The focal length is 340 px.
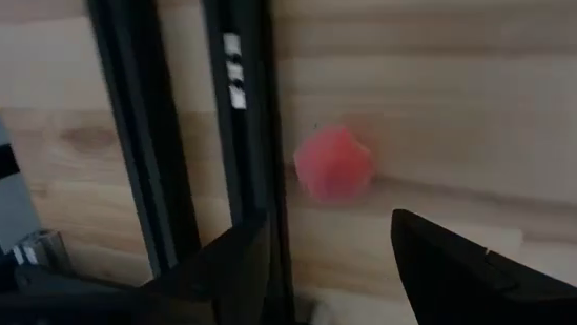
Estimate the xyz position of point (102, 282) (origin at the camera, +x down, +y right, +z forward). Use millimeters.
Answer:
(72, -111, 206)

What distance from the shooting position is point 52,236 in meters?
0.23

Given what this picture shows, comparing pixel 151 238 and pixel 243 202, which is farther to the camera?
pixel 151 238

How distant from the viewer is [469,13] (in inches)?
4.25

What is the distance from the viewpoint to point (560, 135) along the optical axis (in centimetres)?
11.1

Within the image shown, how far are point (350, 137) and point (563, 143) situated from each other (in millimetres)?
73

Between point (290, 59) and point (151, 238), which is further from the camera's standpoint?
point (151, 238)

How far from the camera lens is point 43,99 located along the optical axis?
192 millimetres

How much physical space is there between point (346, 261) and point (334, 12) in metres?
0.11

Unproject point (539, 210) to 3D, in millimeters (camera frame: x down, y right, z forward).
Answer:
(18, 94, 122)

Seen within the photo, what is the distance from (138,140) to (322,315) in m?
0.13

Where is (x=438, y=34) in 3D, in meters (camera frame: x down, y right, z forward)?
(-0.043, 0.051, 0.113)

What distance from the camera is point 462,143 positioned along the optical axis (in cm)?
12.4

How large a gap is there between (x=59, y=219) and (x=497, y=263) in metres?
0.25

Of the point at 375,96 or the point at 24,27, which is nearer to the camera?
the point at 375,96

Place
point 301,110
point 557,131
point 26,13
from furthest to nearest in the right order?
point 26,13, point 301,110, point 557,131

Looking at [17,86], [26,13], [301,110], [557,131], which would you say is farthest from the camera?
[17,86]

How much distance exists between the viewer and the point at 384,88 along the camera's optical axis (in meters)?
0.13

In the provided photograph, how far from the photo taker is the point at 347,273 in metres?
0.17

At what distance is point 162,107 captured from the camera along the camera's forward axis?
157mm

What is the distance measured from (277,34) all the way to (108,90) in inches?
3.13

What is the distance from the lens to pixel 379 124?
0.13 meters

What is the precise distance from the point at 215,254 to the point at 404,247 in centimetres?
5.3
